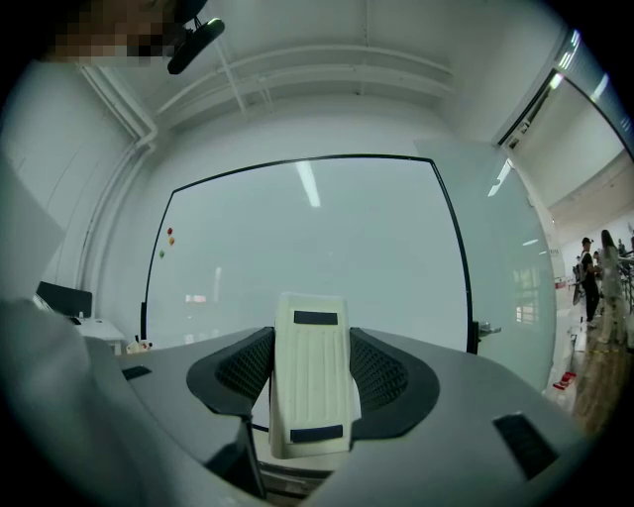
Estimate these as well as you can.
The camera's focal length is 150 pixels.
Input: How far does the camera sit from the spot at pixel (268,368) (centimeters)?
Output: About 8.3 cm
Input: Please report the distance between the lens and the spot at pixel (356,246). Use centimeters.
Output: About 37.8 cm
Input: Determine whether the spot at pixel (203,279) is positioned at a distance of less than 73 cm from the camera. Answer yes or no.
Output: Yes
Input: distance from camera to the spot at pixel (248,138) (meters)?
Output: About 1.132 m
